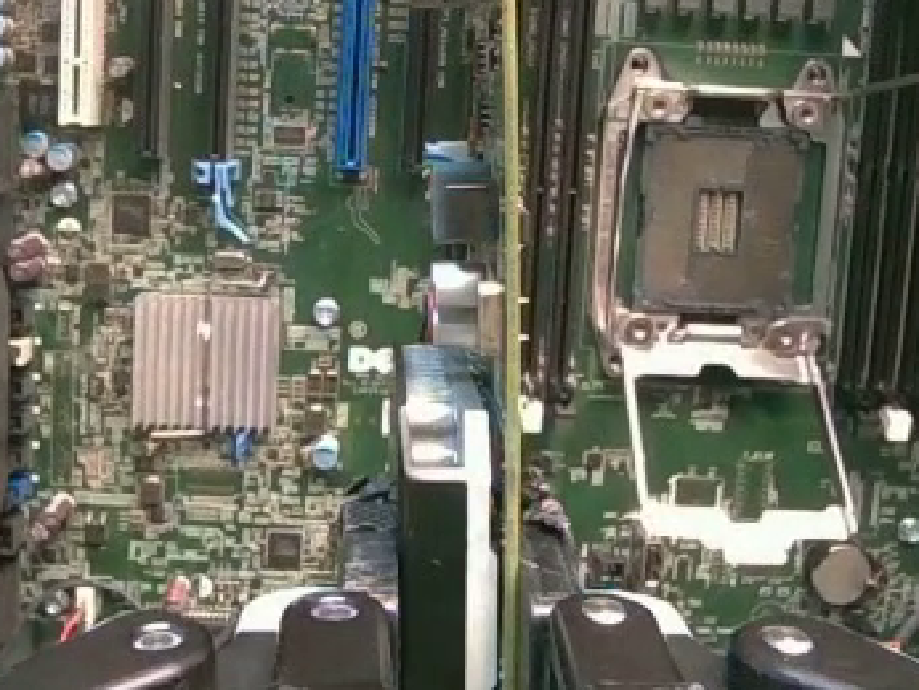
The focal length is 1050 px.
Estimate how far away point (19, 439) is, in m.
0.329
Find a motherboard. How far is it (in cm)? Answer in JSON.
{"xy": [219, 118], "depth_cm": 32.0}
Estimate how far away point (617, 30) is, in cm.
32.3
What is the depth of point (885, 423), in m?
0.321
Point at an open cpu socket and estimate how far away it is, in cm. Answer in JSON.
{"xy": [718, 210], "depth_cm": 32.8}
